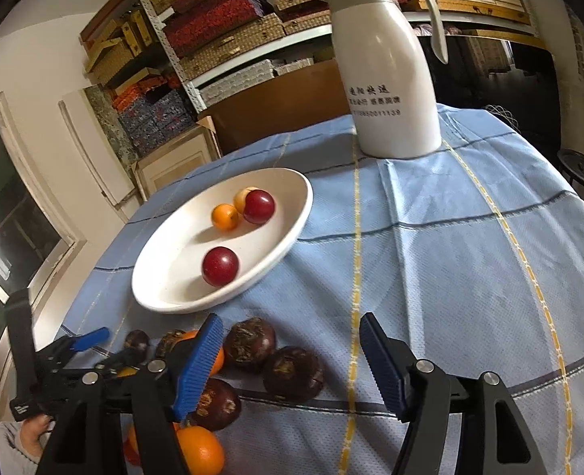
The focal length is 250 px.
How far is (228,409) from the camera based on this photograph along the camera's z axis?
132mm

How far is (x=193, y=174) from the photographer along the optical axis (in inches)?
25.22

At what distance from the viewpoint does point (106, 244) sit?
45.32 inches

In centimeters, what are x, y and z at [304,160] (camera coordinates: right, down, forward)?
(2.1, -13.7, 42.9)

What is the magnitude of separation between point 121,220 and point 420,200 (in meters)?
1.569

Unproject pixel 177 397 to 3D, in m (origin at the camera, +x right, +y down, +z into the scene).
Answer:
(-0.036, 0.050, 0.059)

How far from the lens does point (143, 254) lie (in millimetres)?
310

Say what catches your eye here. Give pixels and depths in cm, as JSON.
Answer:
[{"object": "white plate", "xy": [290, 236], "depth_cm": 21.3}]

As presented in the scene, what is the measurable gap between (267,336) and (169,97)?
1466mm

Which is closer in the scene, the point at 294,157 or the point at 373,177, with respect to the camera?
the point at 373,177

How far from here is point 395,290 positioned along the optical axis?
0.575 feet

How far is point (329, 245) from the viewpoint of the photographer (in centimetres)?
24.1

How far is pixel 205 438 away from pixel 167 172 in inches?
55.94

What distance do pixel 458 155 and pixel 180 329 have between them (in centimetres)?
41.3

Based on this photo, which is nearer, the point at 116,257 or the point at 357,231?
the point at 357,231

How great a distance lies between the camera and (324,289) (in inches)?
7.92

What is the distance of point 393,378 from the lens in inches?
2.69

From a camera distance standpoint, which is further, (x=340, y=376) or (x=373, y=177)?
(x=373, y=177)
